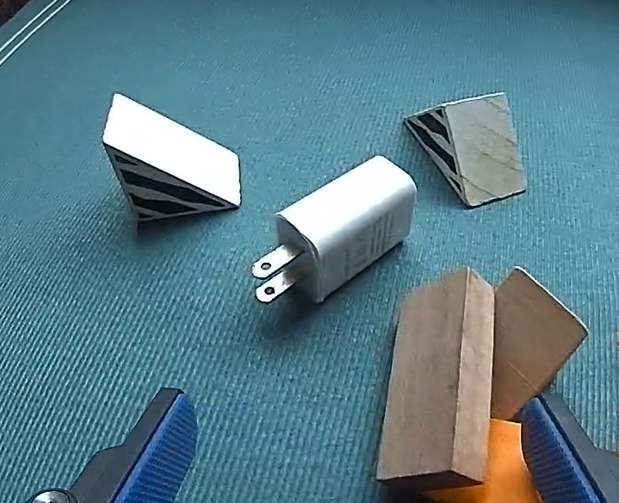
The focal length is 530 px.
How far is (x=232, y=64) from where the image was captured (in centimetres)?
27.0

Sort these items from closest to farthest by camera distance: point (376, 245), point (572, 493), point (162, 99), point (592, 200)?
point (572, 493)
point (376, 245)
point (592, 200)
point (162, 99)

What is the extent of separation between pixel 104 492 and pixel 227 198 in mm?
135

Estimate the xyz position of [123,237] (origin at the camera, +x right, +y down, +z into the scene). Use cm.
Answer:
(-7.2, -0.5, 19.6)

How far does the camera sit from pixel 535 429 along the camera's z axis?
0.336 feet

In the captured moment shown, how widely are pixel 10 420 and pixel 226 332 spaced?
3.18 inches

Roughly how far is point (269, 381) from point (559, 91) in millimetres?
210

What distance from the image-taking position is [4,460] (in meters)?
0.140

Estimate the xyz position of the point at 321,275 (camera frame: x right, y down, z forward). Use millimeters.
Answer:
(4, 7, 160)

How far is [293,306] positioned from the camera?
0.571ft

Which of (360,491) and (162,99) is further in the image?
(162,99)

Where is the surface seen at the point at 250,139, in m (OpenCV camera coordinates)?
(-0.026, -0.049, 0.228)

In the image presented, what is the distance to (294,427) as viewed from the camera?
0.148m

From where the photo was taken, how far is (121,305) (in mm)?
177

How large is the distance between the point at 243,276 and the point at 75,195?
9.0 centimetres

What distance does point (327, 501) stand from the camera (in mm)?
134

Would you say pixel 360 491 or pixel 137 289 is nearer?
pixel 360 491

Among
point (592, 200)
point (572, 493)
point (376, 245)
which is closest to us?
point (572, 493)

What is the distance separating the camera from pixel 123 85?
0.263 metres

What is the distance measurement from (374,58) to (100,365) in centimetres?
20.3

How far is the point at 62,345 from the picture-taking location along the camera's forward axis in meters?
0.167

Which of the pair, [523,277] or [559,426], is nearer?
[559,426]

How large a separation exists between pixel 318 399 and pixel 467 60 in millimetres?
203
